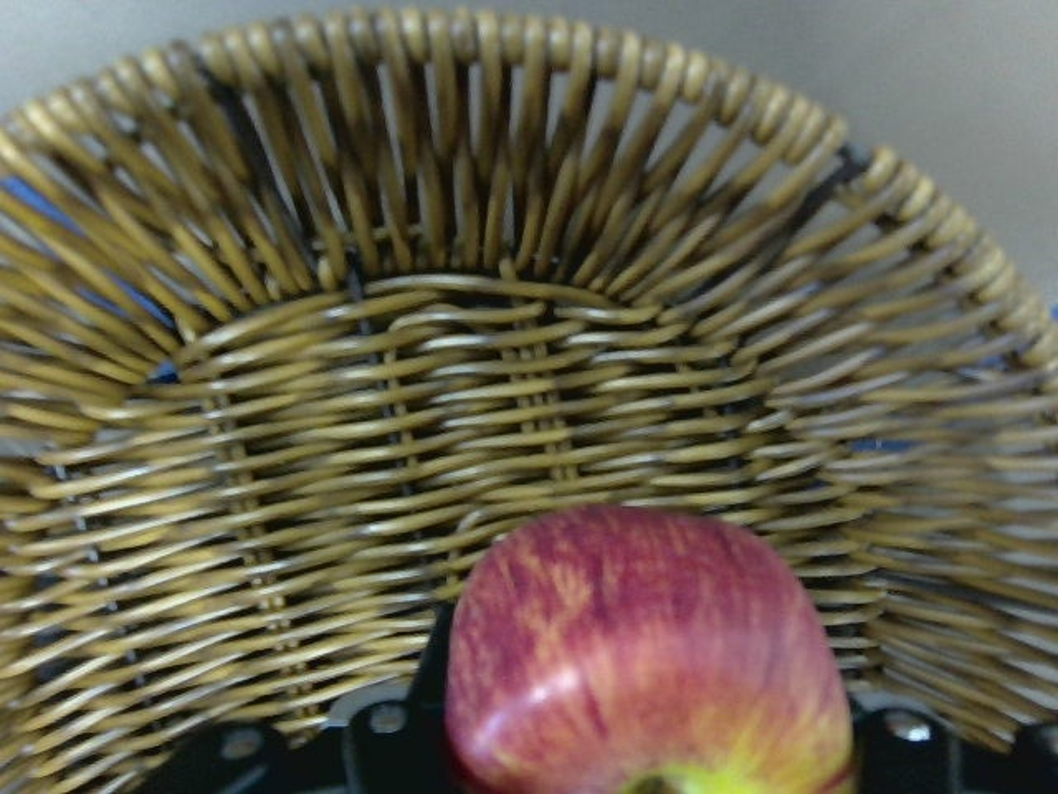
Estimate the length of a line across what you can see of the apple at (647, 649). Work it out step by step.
Real size ≈ 5.2 cm
Endpoints: (450, 649), (829, 649)
Size in pixels = 829 - 450 = 379 px
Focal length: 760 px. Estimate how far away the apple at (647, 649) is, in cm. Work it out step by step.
Distance = focal length · real size / size in pixels = 760 · 5.2 / 379 = 10.4 cm
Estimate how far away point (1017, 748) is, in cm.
10.2
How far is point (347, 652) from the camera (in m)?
0.161
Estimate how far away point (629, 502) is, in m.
0.160
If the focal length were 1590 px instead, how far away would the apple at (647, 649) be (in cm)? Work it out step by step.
Distance = focal length · real size / size in pixels = 1590 · 5.2 / 379 = 21.8 cm
